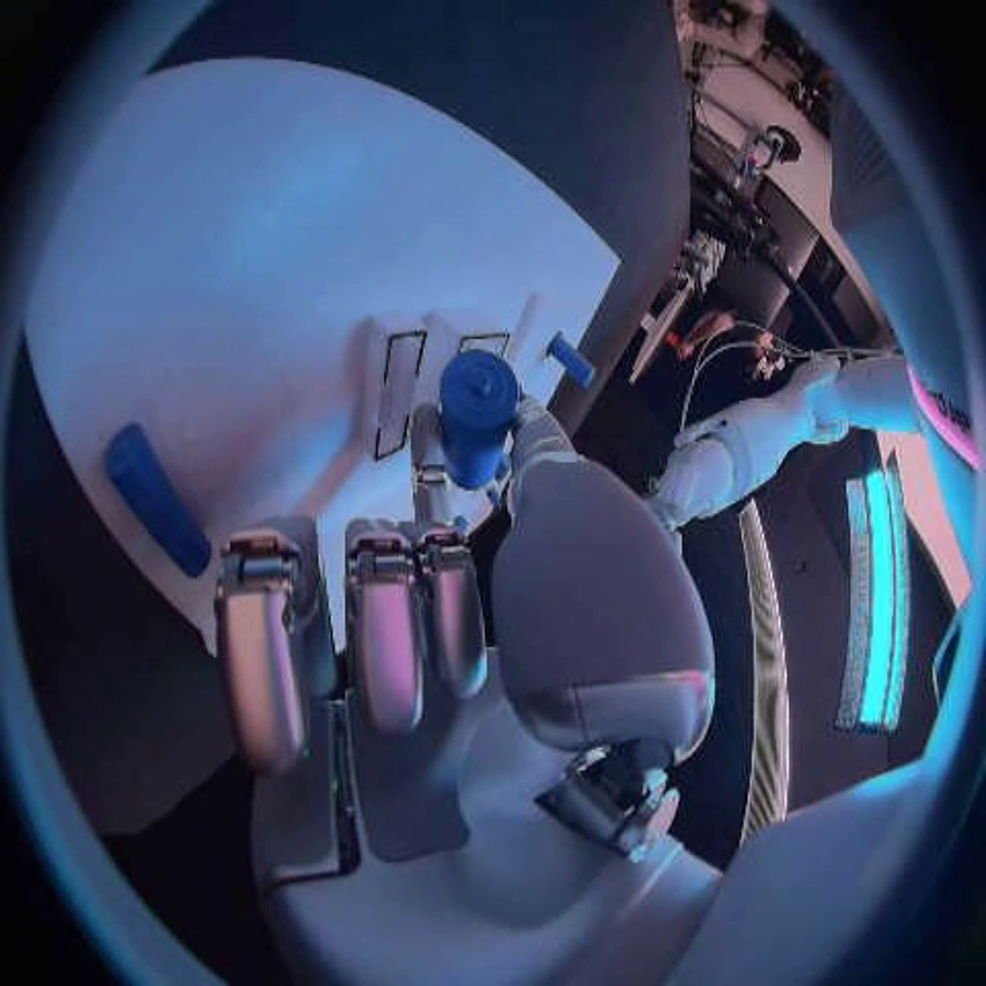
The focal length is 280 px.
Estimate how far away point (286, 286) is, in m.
0.062
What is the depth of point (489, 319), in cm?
15.0
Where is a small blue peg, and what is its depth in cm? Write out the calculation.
Pixel: (570, 364)
Opposite edges: (551, 340), (591, 381)
Apparent span = √((591 - 551)² + (381 - 340)²) = 57 px
Real span ≈ 4.4 cm
Distance from the camera = focal length · real span / apparent span = 280 · 4.4 / 57 = 21.6 cm
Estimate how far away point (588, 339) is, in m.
0.325
